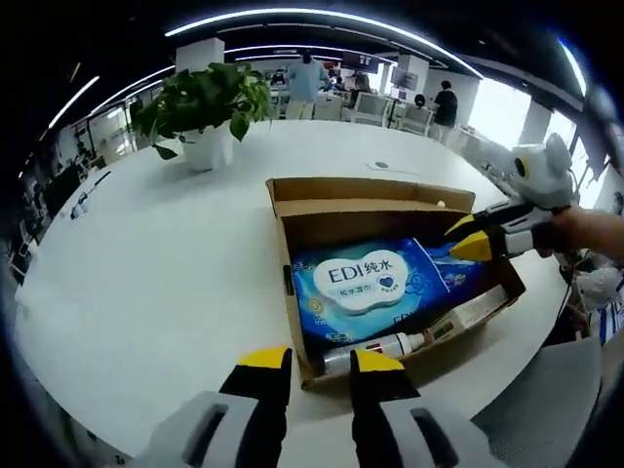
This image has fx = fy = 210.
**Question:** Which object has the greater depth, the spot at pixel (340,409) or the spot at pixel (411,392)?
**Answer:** the spot at pixel (340,409)

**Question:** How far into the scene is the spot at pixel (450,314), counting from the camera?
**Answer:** 177 millimetres

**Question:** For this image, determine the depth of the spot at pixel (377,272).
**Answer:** 222 millimetres

